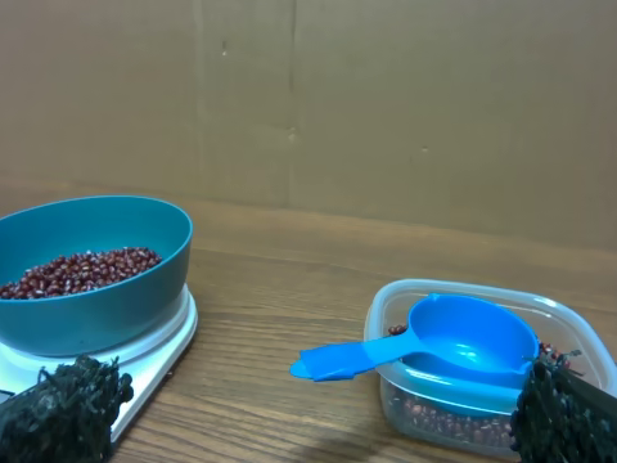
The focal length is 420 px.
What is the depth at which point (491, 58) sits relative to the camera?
0.501 meters

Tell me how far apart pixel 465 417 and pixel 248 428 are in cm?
14.7

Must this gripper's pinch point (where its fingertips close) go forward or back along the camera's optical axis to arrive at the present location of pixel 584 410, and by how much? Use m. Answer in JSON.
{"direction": "back", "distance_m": 0.023}

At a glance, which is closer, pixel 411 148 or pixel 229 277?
pixel 229 277

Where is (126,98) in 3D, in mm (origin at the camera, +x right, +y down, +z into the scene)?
(-275, -202, 638)

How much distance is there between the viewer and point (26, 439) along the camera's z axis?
68 mm

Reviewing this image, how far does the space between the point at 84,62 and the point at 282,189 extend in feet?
1.151

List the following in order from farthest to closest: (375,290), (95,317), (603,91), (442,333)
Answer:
(603,91) > (375,290) > (442,333) > (95,317)

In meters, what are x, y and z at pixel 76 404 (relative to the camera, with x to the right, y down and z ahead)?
(-0.044, 0.033, 0.081)

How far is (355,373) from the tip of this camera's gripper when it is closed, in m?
0.154

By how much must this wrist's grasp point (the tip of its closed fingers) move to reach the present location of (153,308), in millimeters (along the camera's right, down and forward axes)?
(-116, 21, 213)

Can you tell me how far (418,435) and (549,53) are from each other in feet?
1.505

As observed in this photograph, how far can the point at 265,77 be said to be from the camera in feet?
1.893

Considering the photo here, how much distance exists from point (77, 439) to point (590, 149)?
61.0 centimetres

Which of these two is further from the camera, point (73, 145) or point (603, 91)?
point (73, 145)

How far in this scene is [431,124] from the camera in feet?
1.803

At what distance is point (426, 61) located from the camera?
1.706 ft

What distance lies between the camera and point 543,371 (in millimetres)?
87

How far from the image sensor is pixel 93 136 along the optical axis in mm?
679

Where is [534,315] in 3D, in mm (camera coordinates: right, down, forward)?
(178, 66, 321)

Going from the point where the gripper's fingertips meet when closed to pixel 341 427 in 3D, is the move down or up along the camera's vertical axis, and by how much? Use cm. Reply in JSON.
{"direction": "down", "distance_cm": 10.5}

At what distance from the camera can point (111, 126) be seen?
26.13 inches

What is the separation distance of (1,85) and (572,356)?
33.46 inches

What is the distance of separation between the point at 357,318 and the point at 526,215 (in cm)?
31.8

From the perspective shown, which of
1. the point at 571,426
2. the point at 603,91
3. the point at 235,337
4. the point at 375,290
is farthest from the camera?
the point at 603,91

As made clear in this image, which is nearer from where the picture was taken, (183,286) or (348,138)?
(183,286)

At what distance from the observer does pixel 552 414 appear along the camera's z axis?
0.082 metres
